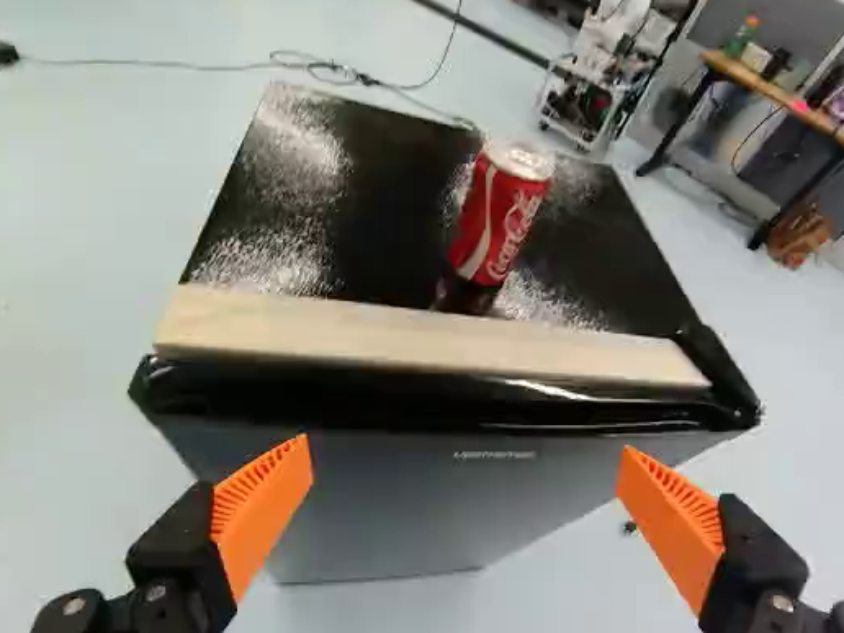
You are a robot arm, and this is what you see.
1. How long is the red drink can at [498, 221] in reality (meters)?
0.134 meters
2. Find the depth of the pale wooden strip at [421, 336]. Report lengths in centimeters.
30.8 centimeters
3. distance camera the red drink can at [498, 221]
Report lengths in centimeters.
29.9 centimeters
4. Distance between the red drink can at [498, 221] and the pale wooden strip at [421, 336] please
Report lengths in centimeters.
10.6 centimeters
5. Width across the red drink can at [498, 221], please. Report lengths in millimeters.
59 millimeters
